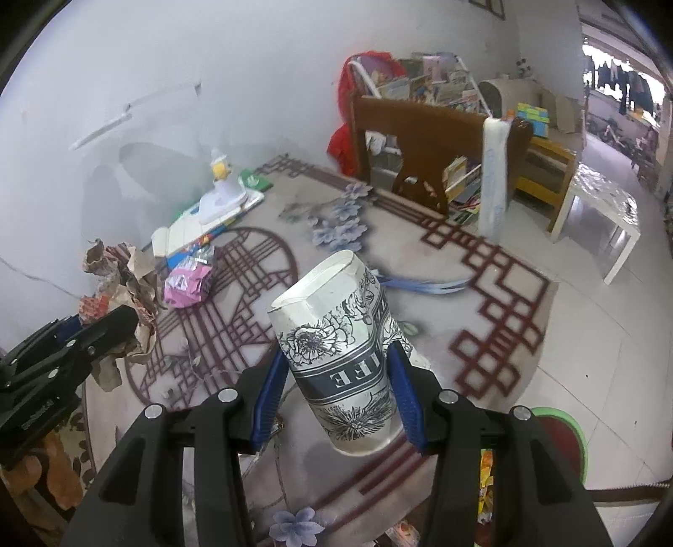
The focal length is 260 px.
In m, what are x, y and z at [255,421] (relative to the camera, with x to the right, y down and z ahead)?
(-0.025, 0.042, 0.068)

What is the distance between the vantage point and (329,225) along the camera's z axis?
50.2 cm

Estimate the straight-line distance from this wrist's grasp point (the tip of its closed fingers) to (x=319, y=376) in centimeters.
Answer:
2.8

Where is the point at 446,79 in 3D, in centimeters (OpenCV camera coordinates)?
(59.2, -109.8, 96.8)

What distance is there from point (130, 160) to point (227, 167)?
35.5 cm

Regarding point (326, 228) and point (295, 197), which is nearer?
point (326, 228)

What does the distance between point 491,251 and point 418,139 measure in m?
0.260

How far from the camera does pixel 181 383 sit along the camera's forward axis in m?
0.342

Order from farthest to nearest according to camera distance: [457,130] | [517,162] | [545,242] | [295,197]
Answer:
[545,242] → [295,197] → [457,130] → [517,162]

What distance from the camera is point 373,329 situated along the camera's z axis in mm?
106

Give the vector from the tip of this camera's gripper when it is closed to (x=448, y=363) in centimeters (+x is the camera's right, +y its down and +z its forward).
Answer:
(13.5, 6.0, 15.7)

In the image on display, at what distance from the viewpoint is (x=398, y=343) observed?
4.40 inches

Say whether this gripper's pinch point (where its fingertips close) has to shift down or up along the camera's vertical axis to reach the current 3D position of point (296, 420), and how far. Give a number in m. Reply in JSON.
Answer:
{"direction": "down", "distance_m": 0.129}

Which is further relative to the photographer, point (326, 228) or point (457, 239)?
point (326, 228)

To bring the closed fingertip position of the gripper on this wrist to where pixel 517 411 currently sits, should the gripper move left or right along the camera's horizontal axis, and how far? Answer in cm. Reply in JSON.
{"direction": "right", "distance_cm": 5.8}

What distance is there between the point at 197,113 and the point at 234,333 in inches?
26.99

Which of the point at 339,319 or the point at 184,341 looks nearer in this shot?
the point at 339,319

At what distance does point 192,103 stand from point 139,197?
1.086 feet

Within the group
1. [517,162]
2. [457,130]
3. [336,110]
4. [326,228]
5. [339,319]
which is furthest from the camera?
[336,110]

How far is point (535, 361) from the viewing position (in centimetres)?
26.1

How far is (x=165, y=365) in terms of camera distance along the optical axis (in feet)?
1.213

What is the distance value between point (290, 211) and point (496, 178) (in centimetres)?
42.9

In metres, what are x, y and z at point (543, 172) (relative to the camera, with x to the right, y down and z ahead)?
(1.334, -0.718, 1.151)

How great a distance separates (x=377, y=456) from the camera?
0.236 metres

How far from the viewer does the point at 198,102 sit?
1.842 ft

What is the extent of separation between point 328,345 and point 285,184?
65.2cm

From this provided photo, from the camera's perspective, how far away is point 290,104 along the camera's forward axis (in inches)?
29.70
